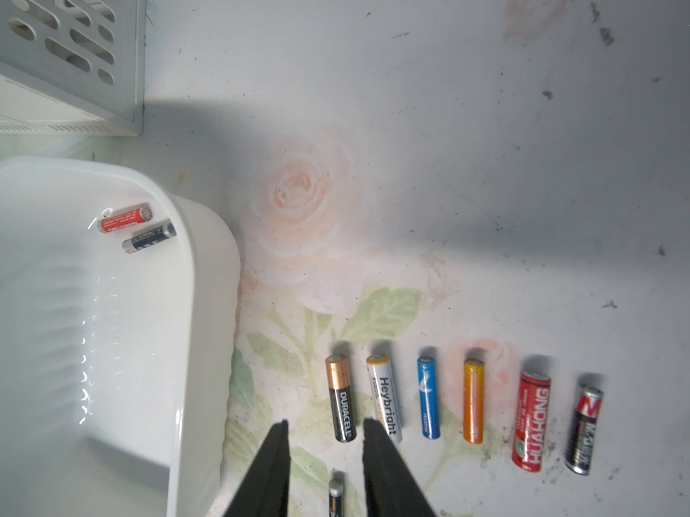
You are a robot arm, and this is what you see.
the red battery at pixel [138, 216] approach depth from the gripper tips (centimeters) = 14.2
the small orange battery at pixel [474, 367] approach depth from the gripper tips (centimeters) = 5.9
the dark blue battery at pixel [428, 392] approach depth from the gripper tips (centimeters) = 5.8
up-down alignment to the red battery at pixel [138, 216], tool frame (centimeters) = up 2.3
the red battery at pixel [138, 216] left/right from fingers (centimeters) = left 13.3
